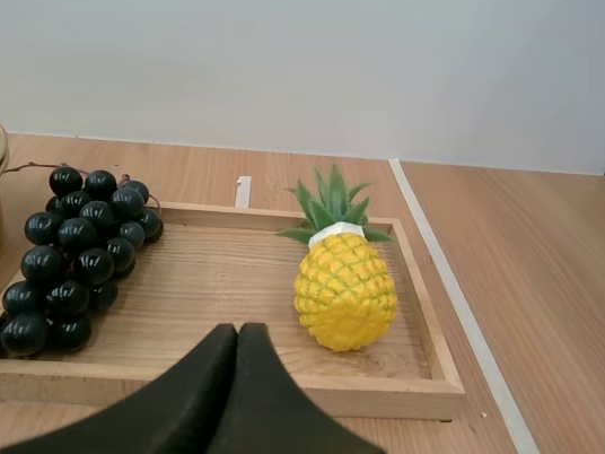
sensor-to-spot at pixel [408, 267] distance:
314 mm
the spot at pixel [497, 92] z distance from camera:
466 mm
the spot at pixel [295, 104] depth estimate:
462 mm
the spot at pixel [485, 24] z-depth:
425 mm
